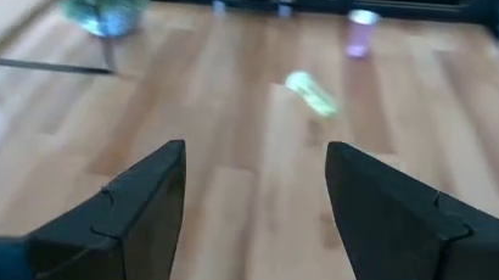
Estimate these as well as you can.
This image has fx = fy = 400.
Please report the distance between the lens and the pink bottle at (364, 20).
The camera is 0.505 metres from the pink bottle at (364, 20).
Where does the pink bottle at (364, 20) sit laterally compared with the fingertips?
Should be 0.164 metres to the right.
